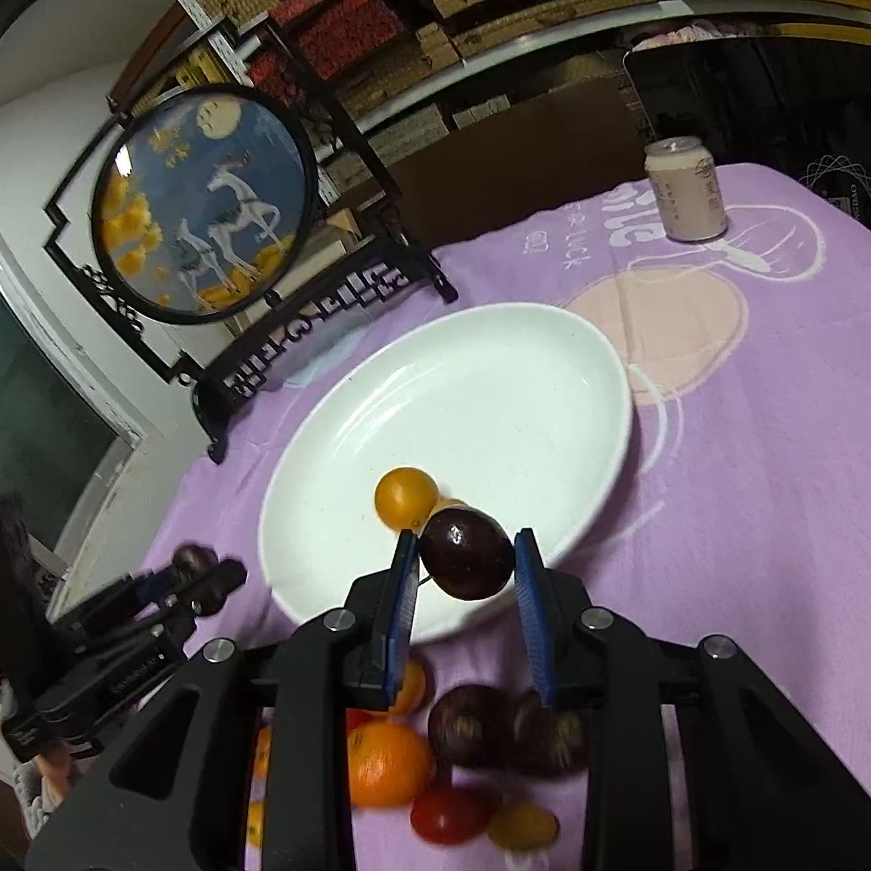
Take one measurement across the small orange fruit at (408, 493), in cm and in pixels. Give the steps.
Physical span ≈ 3.6 cm
Edges: (385, 525), (424, 471)
Span in pixels = √((424 - 385)² + (525 - 471)²) = 67 px
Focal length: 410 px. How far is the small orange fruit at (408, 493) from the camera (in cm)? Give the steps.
Depth = focal length × physical span / span in pixels = 410 × 3.6 / 67 = 22.0 cm
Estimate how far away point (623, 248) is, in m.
0.350
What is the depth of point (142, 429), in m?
1.095
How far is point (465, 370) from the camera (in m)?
0.316
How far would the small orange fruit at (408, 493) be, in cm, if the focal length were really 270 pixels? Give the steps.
Depth = focal length × physical span / span in pixels = 270 × 3.6 / 67 = 14.5 cm
